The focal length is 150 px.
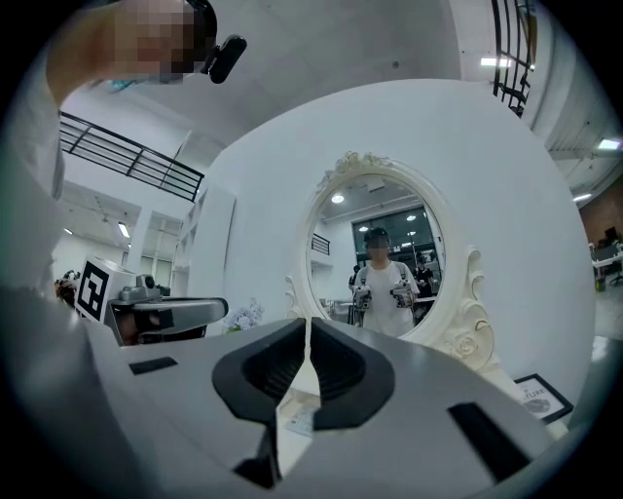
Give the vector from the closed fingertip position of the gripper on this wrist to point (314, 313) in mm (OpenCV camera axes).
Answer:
(15, 169, 355)

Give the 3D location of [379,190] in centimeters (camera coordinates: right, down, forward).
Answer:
(23.9, -19.9, 48.4)

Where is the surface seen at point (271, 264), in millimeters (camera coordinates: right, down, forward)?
(-198, 89, 691)

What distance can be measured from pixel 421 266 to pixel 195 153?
571.1cm

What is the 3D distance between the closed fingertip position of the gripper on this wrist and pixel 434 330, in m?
0.374

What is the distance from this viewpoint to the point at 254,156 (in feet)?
3.981

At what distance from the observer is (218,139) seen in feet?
11.574

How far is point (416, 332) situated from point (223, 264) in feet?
3.771

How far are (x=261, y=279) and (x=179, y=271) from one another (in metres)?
1.140

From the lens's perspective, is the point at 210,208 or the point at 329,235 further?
the point at 210,208

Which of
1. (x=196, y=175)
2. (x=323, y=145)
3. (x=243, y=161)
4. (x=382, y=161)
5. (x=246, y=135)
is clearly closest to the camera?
(x=382, y=161)

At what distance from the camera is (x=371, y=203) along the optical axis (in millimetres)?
500

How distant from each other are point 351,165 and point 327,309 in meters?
0.533

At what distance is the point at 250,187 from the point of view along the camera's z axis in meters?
1.047

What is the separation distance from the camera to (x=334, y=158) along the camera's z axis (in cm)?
61.7

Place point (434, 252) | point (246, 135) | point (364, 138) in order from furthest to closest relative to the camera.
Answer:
1. point (246, 135)
2. point (364, 138)
3. point (434, 252)

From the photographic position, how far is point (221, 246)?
1001mm

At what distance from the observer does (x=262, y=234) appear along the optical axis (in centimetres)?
79.4

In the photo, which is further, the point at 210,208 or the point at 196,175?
the point at 196,175

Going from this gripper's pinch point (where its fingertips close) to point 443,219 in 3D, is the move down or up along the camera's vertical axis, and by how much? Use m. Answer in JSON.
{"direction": "up", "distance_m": 0.125}

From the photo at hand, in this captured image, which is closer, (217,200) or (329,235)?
(329,235)

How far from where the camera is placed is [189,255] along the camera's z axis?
956mm

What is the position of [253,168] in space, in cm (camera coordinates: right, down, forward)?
(-50.2, -66.6, 112.8)

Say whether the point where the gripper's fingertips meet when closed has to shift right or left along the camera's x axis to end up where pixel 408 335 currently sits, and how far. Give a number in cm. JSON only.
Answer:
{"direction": "right", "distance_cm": 26.2}

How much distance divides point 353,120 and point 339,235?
2.052 feet

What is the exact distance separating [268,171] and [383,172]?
0.796 meters

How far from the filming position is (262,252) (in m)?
0.754
